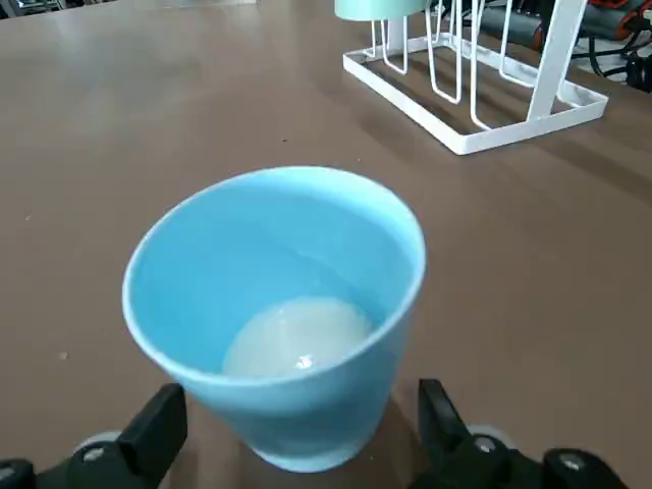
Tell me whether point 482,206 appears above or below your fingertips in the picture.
above
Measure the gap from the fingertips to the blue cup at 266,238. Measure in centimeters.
6.0
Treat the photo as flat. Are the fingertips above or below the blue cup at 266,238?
below
